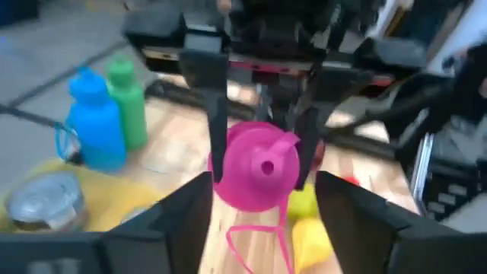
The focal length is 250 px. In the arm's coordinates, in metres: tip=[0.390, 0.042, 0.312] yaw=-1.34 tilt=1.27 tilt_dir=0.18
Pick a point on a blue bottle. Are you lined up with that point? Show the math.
Blue bottle: at (95, 114)
Going straight down, the gripper lands: below the image
Error right in the image ≈ -0.231 m
Error up in the image ≈ 0.264 m
Image right, in the arm's axes = (cos(yaw), sin(yaw)) = (cos(-1.34), sin(-1.34)) = (0.229, -0.973)
Image up, in the arm's axes = (-sin(yaw), cos(yaw)) = (0.973, 0.229)
Move = error right * image right + error up * image up = -0.231 * (0.229, -0.973) + 0.264 * (0.973, 0.229) = (0.204, 0.285) m
Target = tip + move = (0.390, 0.042) + (0.204, 0.285) = (0.594, 0.327) m
Length of the move = sqrt(0.204^2 + 0.285^2) = 0.350 m
Lined up (within 0.02 m)? 0.350 >= 0.02, so no
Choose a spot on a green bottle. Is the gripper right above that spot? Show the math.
Green bottle: at (126, 99)
Going straight down, the gripper lands: below the image
Error right in the image ≈ -0.205 m
Error up in the image ≈ 0.326 m
Image right, in the arm's axes = (cos(yaw), sin(yaw)) = (cos(-1.34), sin(-1.34)) = (0.229, -0.973)
Image up, in the arm's axes = (-sin(yaw), cos(yaw)) = (0.973, 0.229)
Move = error right * image right + error up * image up = -0.205 * (0.229, -0.973) + 0.326 * (0.973, 0.229) = (0.270, 0.274) m
Target = tip + move = (0.390, 0.042) + (0.270, 0.274) = (0.660, 0.316) m
Length of the move = sqrt(0.270^2 + 0.274^2) = 0.385 m
Lined up (within 0.02 m)? 0.385 >= 0.02, so no
